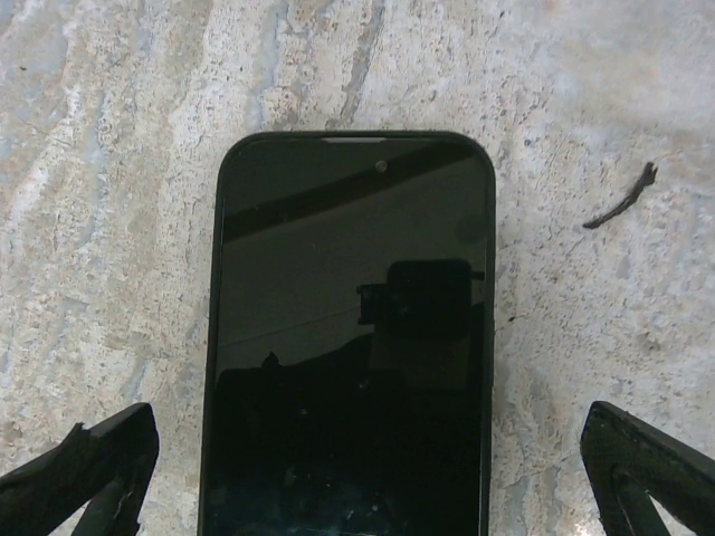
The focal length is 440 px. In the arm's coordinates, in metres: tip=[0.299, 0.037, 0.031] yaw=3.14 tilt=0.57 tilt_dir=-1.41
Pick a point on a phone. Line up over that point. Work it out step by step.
Phone: at (351, 363)
Going straight down, the gripper lands at: (377, 412)
Error right in the image ≈ -0.007 m
Error up in the image ≈ 0.012 m
Image right, in the arm's axes = (cos(yaw), sin(yaw)) = (cos(3.14), sin(3.14)) = (-1.000, 0.002)
Image up, in the arm's axes = (-sin(yaw), cos(yaw)) = (-0.002, -1.000)
Move = error right · image right + error up · image up = -0.007 · (-1.000, 0.002) + 0.012 · (-0.002, -1.000) = (0.007, -0.012) m
Goal = tip + move = (0.299, 0.037) + (0.007, -0.012) = (0.306, 0.025) m
Distance to move = √(0.007² + (-0.012)²) = 0.014 m
Lined up to begin with (within 0.02 m)? 0.014 < 0.02, so yes
